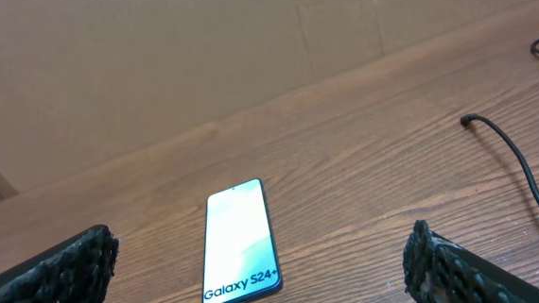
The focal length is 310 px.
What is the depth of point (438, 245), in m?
0.083
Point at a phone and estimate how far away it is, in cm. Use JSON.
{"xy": [241, 273], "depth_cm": 28.5}
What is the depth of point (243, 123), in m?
0.575
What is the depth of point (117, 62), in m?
0.562
